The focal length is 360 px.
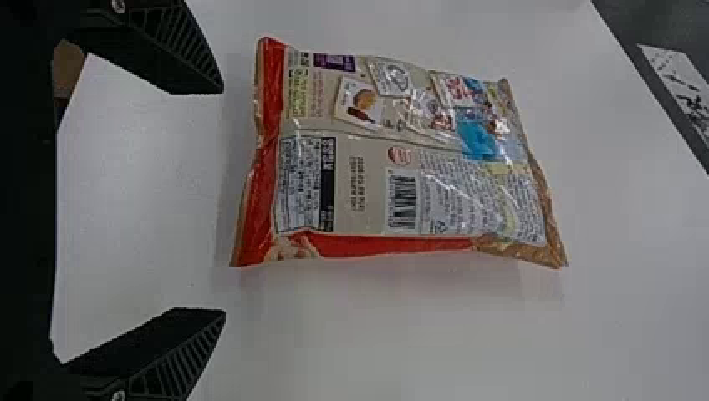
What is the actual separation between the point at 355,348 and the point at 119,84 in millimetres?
247

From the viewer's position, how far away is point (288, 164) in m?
0.21

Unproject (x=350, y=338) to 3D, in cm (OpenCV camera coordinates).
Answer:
(-0.6, 8.3, 21.4)

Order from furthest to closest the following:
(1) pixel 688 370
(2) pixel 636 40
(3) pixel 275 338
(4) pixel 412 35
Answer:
(2) pixel 636 40
(4) pixel 412 35
(1) pixel 688 370
(3) pixel 275 338

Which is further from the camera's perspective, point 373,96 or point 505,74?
point 505,74

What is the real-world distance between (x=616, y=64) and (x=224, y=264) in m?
0.53

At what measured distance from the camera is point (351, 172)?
21.6cm

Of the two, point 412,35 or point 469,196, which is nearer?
point 469,196

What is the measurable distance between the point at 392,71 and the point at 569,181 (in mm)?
198

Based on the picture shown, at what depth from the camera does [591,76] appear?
438mm

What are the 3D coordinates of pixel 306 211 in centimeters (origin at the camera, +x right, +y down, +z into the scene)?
(-3.0, 0.7, 20.7)

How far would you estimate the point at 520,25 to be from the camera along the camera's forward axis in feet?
1.49

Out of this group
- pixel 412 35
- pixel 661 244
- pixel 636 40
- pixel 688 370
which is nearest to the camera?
pixel 688 370

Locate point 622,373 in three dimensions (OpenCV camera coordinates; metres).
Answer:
(0.181, 0.121, 0.249)

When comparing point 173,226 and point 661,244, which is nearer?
point 173,226

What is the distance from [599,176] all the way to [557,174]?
5.0 cm

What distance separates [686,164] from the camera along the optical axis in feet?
1.29

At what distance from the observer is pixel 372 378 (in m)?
0.21

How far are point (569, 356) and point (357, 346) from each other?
0.15 m

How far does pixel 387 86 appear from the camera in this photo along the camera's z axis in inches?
10.08

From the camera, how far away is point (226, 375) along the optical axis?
0.19 meters

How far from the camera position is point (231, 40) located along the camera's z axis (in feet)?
1.02

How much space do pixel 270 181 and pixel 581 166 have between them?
299 millimetres
